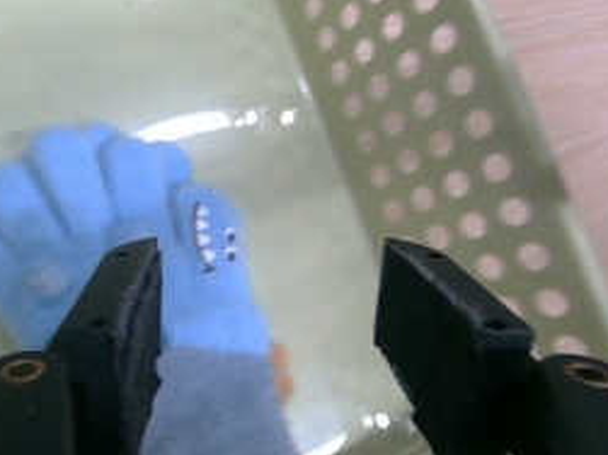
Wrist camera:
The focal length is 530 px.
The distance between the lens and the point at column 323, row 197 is 23 cm.
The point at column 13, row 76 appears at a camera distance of 17 cm.
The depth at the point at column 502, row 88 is 17 cm.
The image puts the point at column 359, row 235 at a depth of 23 cm.
